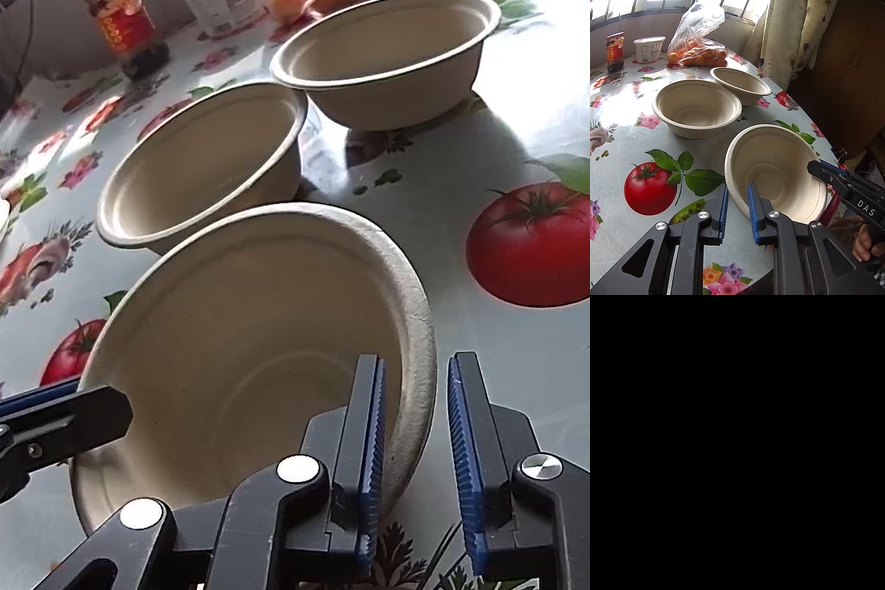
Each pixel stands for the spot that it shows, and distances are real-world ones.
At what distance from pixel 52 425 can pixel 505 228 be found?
0.186 meters

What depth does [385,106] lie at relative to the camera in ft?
0.762

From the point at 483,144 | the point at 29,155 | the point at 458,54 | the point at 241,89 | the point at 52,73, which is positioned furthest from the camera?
the point at 52,73

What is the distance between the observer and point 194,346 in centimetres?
19.4

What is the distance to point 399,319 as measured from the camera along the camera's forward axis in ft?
0.424

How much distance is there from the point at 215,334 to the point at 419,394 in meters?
0.100

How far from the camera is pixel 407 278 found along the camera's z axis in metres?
0.130

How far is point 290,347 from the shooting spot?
18.8cm

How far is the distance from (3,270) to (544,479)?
0.453 m

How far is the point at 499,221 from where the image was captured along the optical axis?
7.92 inches

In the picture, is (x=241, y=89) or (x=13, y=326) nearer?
(x=241, y=89)

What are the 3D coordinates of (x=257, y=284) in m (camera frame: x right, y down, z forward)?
(-0.014, -0.004, 0.186)

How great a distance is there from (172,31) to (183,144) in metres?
0.518

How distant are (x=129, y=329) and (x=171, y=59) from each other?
0.512 m

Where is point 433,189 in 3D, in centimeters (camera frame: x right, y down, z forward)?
(6.5, -5.0, 23.0)

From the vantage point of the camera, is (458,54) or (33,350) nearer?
(458,54)

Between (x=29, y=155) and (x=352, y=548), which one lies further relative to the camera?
(x=29, y=155)

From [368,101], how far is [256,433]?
157mm

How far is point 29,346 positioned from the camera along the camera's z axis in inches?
12.06

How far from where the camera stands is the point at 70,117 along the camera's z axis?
2.077 feet

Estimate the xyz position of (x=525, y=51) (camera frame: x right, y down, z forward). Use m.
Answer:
(0.143, -0.156, 0.274)

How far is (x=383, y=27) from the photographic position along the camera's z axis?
0.296 meters

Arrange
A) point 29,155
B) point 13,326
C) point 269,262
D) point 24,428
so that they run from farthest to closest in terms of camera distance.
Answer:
point 29,155 → point 13,326 → point 269,262 → point 24,428
